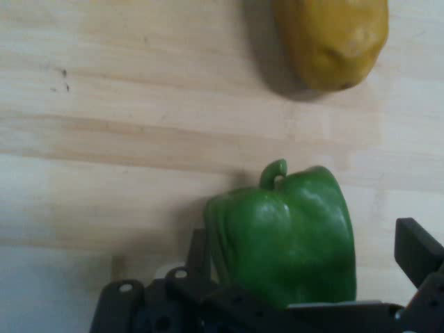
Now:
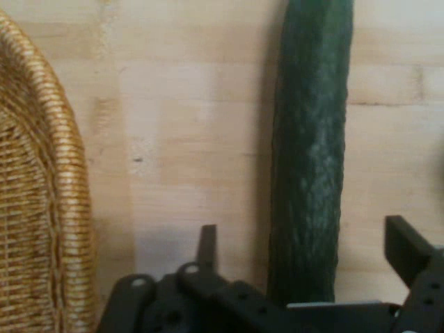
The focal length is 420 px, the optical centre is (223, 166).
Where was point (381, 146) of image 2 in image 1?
out of view
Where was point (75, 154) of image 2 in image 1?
out of view
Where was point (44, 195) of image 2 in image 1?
out of view
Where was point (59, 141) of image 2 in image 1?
out of view
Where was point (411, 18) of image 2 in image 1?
out of view
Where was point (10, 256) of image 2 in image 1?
out of view
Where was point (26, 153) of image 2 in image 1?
out of view
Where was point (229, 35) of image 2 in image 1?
out of view
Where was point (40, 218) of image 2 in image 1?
out of view
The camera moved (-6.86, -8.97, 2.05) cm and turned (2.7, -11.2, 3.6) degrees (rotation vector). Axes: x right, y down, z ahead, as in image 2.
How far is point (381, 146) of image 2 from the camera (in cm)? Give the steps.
Match in image 1: out of view, so can't triangulate
Depth by eye ≈ 24.4 cm
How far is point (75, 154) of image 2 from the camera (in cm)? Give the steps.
Match in image 1: out of view, so can't triangulate
Depth by eye ≈ 17.7 cm
